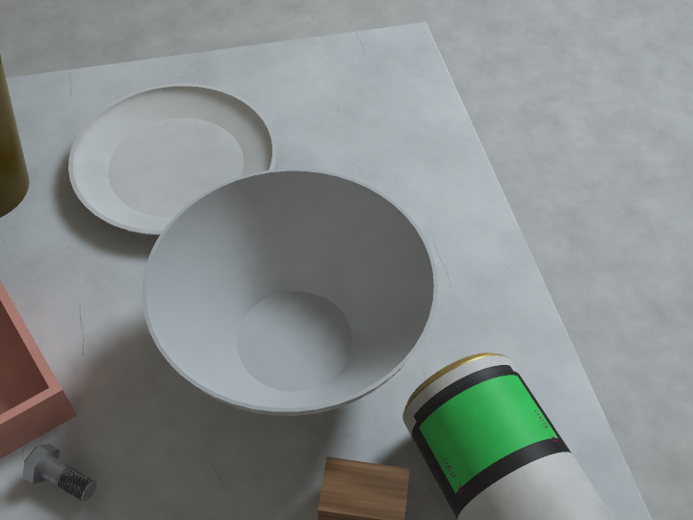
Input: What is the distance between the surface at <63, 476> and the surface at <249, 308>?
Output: 14.1cm
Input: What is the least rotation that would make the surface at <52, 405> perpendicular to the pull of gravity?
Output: 90°
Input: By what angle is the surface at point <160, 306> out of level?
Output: 65°
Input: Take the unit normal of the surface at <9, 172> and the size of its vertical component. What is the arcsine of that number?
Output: 7°
